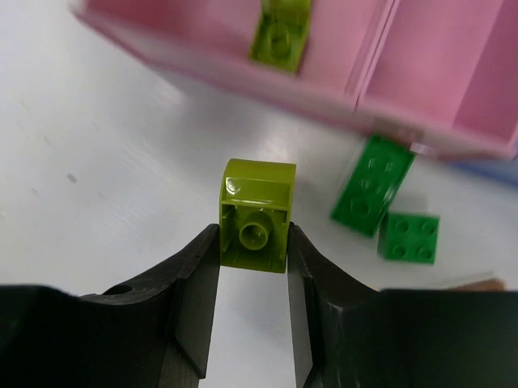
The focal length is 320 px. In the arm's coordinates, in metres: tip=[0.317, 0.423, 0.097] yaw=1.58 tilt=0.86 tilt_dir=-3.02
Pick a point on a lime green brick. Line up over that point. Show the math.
Lime green brick: at (256, 212)
Where the gripper would land: (253, 232)
Error right in the image ≈ 0.003 m
Error up in the image ≈ 0.011 m
Image right, in the arm's axes = (cos(yaw), sin(yaw)) = (cos(1.58), sin(1.58)) = (-0.009, 1.000)
Image up, in the arm's axes = (-sin(yaw), cos(yaw)) = (-1.000, -0.009)
Move = error right × image right + error up × image up = 0.003 × (-0.009, 1.000) + 0.011 × (-1.000, -0.009) = (-0.011, 0.003) m
New position = tip + move = (0.317, 0.423) + (-0.011, 0.003) = (0.306, 0.426) m
Length of the move = √((-0.011)² + 0.003²) = 0.011 m
Lined up to begin with (within 0.02 m)? 0.011 < 0.02, so yes
